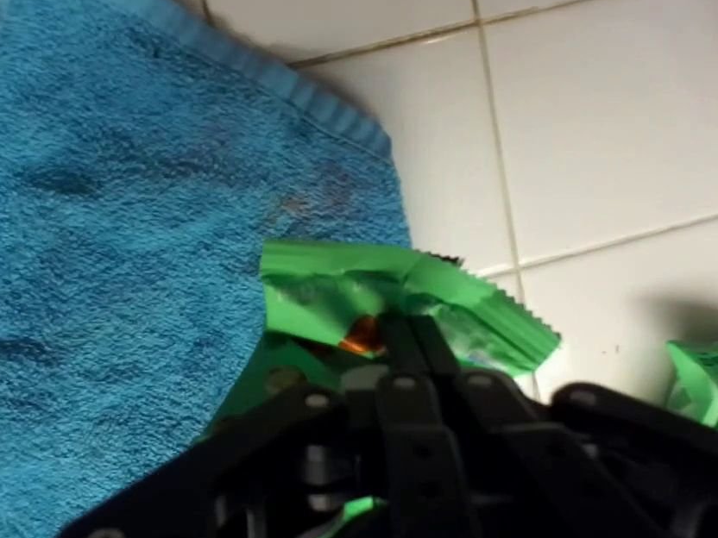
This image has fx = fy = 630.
Can you measure the crumpled green wrapper near [333, 276] to the spot at pixel [405, 177] in centimetres? Answer in a sentence. The estimated distance from the spot at pixel [405, 177] to the crumpled green wrapper near [333, 276] is 12.4 cm.
How far is the crumpled green wrapper near [333, 276] from me, looking through this camera in centimetres? Answer in a sentence. In camera coordinates, the crumpled green wrapper near [333, 276] has a depth of 17.0 cm.
Along the viewing direction, how far away is the towel near [83, 259] in centimetres? Answer in a sentence. From the lens, the towel near [83, 259] is about 25.2 cm away.
How far is the spot at pixel [552, 307] from where the picture was taken in centimetres? Answer in a sentence. The estimated depth of the spot at pixel [552, 307] from the camera is 31.3 cm.
What's the distance to the spot at pixel [684, 184] from the camera position in centimetres? Answer in a sentence. In this image, the depth of the spot at pixel [684, 184] is roughly 31.0 cm.
Do you think the spot at pixel [640, 184] or the spot at pixel [75, 472] is closer to the camera? Answer in a sentence. Out of the spot at pixel [640, 184] and the spot at pixel [75, 472], closest to the camera is the spot at pixel [75, 472].
The spot at pixel [405, 177] and the spot at pixel [666, 388]: which is further from the camera? Answer in a sentence. As for the spot at pixel [405, 177] and the spot at pixel [666, 388], the farther away is the spot at pixel [666, 388].
